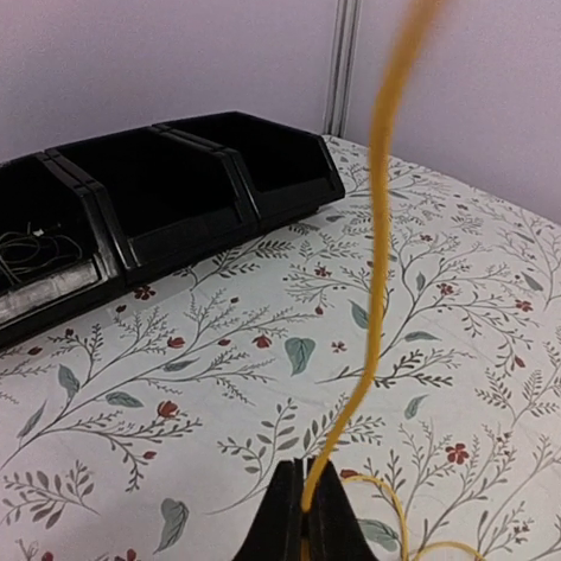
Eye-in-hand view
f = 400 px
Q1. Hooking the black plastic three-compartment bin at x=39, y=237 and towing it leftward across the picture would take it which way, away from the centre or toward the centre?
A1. away from the centre

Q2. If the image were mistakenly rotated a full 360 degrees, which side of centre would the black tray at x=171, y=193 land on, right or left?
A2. left

